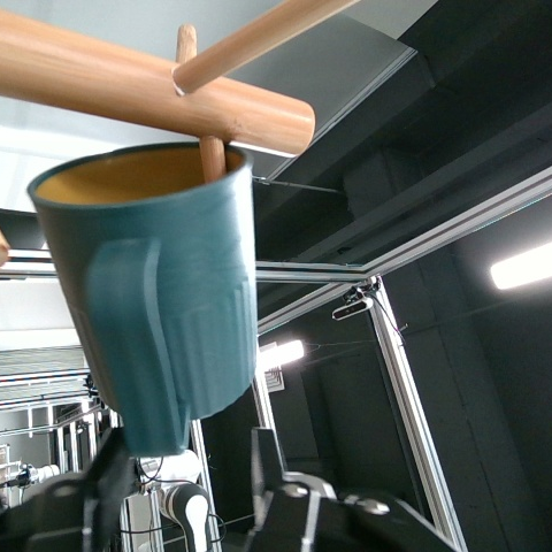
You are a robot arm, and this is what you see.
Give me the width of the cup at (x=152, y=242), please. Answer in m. Around 0.049 meters, I'd say.
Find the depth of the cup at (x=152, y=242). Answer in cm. Depth: 10.1 centimeters.
